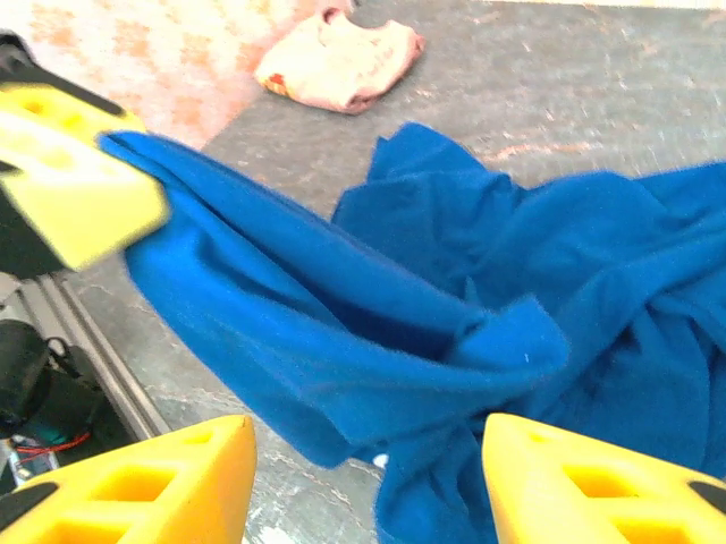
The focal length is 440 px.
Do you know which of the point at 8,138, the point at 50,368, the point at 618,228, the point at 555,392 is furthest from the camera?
the point at 50,368

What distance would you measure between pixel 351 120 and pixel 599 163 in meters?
0.318

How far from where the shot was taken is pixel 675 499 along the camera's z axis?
0.059m

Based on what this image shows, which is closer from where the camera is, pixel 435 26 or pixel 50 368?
pixel 50 368

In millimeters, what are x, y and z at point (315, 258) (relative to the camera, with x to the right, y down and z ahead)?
(-17, -3, 150)

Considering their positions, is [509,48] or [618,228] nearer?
[618,228]

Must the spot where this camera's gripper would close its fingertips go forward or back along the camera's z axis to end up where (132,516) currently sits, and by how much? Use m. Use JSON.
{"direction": "back", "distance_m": 0.036}

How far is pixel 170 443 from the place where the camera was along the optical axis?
7.6cm

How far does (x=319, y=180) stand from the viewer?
0.550 meters

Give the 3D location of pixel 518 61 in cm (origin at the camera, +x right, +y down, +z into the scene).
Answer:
(18.9, -25.8, 54.9)

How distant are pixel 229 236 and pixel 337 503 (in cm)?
26.3

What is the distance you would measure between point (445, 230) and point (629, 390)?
193mm

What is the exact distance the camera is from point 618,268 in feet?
0.957

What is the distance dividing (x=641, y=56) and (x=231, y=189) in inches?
20.85

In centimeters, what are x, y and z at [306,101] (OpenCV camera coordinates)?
(-8.9, -24.4, 64.7)

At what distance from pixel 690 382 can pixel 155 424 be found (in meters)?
0.438

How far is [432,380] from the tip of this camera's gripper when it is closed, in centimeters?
4.6

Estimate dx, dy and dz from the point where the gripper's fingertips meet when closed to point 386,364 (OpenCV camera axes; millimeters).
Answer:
(5, -6, 40)

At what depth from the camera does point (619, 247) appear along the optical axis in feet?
1.131

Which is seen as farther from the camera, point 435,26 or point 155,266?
point 435,26

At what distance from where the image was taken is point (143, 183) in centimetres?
13.4

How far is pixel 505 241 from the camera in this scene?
0.369 m

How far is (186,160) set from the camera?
0.445ft

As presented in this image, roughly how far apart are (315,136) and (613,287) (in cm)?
43.8

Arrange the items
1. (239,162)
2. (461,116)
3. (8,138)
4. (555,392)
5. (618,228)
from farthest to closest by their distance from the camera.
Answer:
(239,162)
(461,116)
(618,228)
(555,392)
(8,138)

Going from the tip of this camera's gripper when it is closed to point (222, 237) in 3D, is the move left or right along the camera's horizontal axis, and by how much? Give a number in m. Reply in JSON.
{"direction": "left", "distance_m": 0.046}

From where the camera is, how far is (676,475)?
6.5 centimetres
